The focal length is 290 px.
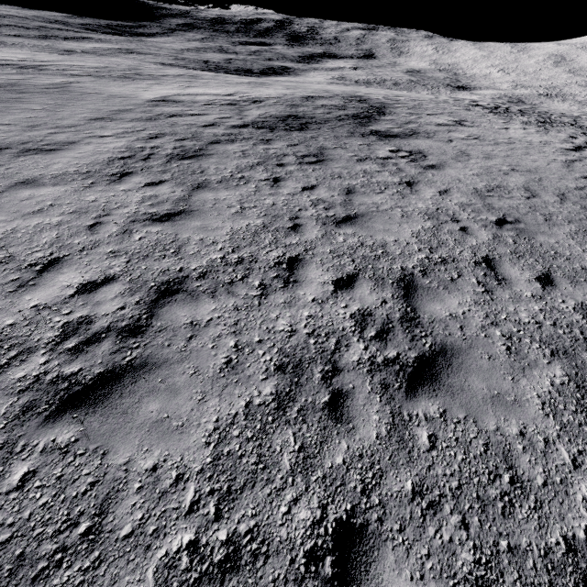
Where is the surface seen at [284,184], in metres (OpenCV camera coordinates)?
(-0.25, -3.07, 8.29)

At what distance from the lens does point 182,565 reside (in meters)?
2.42

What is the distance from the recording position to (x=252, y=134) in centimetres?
1204

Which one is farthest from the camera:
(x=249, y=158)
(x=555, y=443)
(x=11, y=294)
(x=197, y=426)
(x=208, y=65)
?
(x=208, y=65)

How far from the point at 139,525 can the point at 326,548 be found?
64.9 inches

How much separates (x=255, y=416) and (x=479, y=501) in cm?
243

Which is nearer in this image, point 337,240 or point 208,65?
point 337,240

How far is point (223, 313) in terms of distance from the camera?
4.45 metres

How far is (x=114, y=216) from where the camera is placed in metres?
6.27

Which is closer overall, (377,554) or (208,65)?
(377,554)

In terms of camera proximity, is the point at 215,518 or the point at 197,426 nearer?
the point at 215,518

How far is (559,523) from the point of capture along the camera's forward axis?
9.41 feet

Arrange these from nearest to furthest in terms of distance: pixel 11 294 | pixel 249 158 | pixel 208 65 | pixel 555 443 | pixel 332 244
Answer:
pixel 555 443 → pixel 11 294 → pixel 332 244 → pixel 249 158 → pixel 208 65

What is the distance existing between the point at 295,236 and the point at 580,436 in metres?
5.25

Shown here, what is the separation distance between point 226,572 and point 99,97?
1955 cm

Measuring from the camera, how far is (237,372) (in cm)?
372

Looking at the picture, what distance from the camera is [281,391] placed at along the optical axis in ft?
11.8

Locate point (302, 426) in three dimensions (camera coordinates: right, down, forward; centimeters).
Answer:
(10, 150, 332)

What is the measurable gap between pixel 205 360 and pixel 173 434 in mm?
935

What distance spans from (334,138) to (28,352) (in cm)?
1252

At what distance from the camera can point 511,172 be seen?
1086 centimetres

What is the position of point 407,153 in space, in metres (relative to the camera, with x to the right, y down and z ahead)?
(4.54, -5.55, 11.66)

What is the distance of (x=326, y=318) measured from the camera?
4.54m
